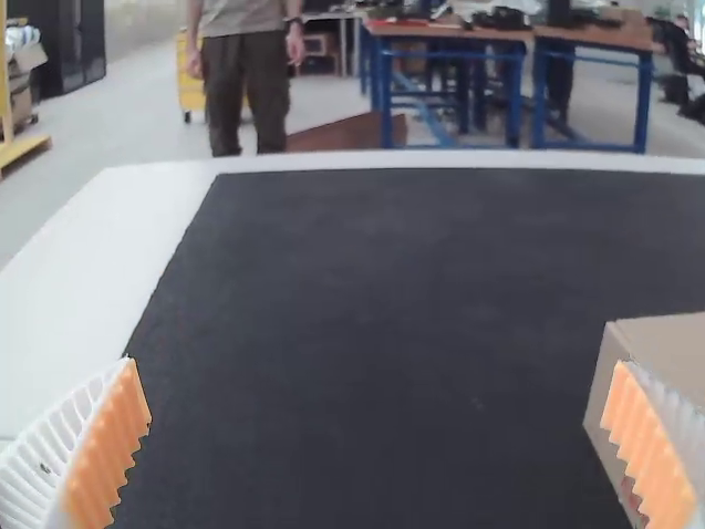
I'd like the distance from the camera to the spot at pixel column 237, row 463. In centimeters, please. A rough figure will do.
37 cm

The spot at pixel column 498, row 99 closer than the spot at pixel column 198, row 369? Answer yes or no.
no

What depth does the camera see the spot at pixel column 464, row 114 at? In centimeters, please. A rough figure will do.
442 cm

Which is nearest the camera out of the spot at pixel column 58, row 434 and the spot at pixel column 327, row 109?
the spot at pixel column 58, row 434

